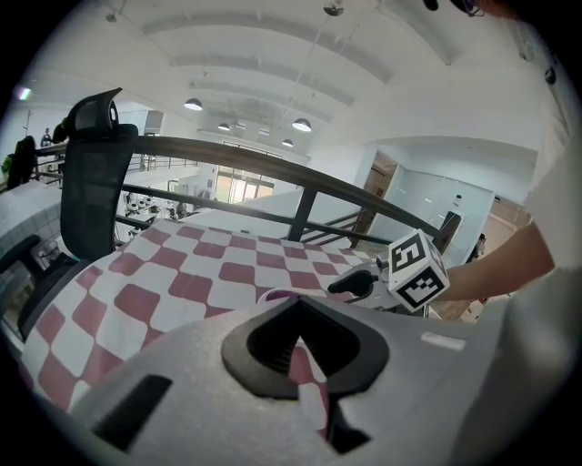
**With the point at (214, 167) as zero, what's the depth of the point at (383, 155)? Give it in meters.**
-2.22 m

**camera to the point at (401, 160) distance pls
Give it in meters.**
2.91 m

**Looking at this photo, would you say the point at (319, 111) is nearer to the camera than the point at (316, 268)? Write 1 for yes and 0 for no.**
0

